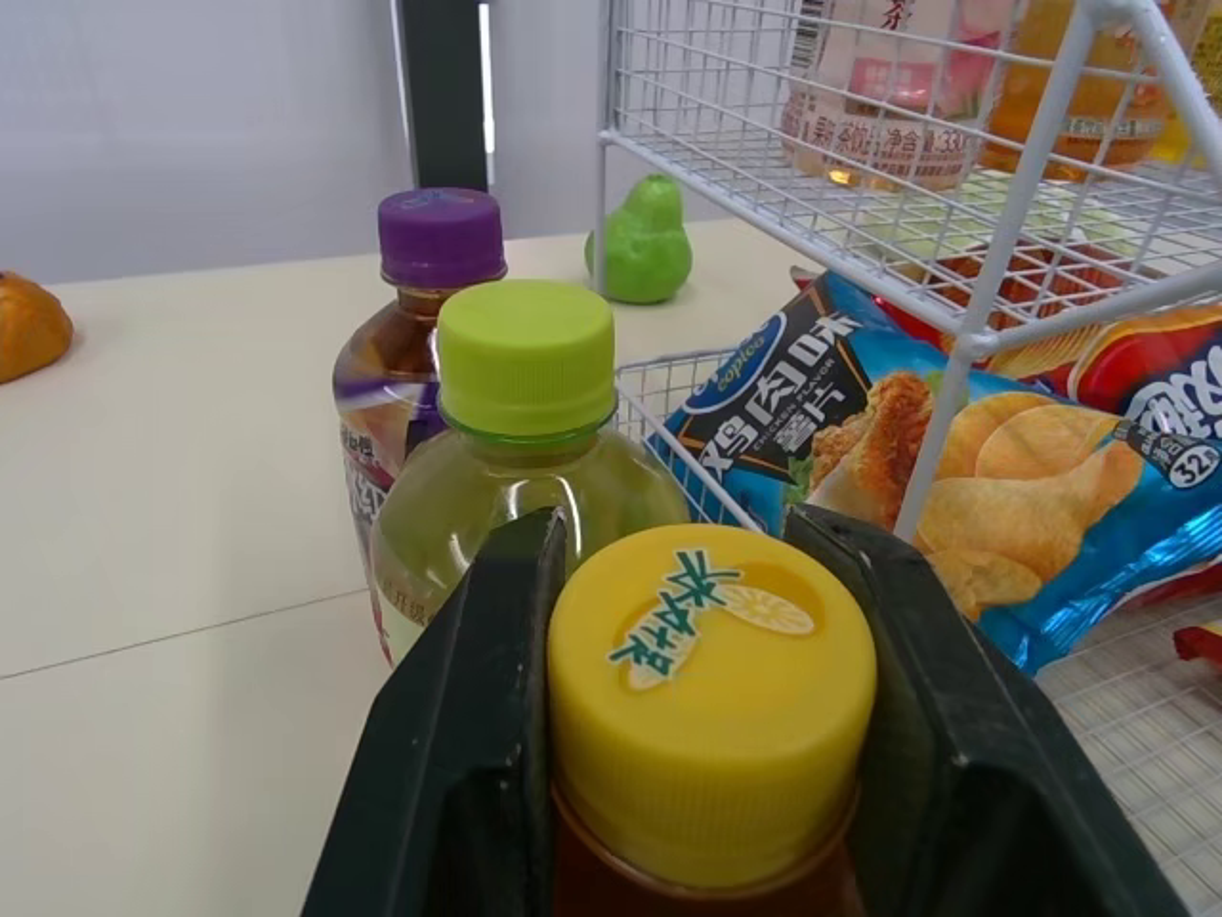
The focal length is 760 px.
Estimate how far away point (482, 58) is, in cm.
69.8
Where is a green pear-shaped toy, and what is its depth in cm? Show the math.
Pixel: (638, 243)
Edges: (647, 303), (650, 177)
Size in pixels = √((650 − 647)² + (303 − 177)²) = 126 px
True size ≈ 8.3 cm
Depth = focal length × true size ÷ size in pixels = 760 × 8.3 ÷ 126 = 50.1 cm
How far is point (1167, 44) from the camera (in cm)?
9.8
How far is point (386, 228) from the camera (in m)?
0.174
